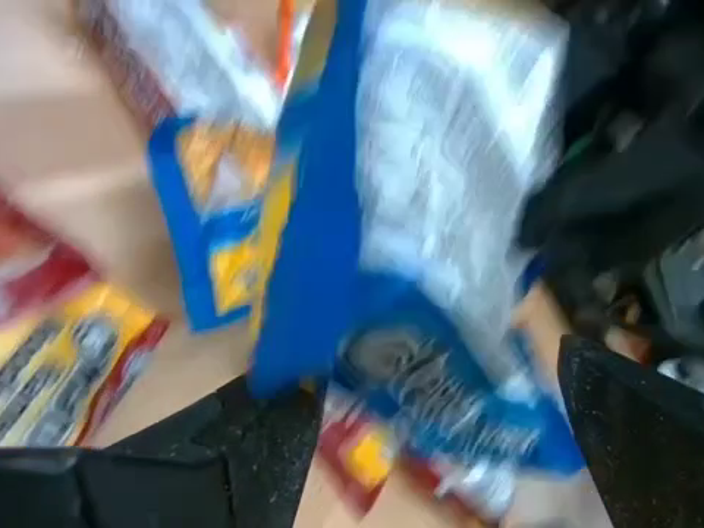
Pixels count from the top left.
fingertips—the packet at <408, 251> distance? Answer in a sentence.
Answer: The gap from the gripper tips to the packet at <408, 251> is around 3.3 centimeters.
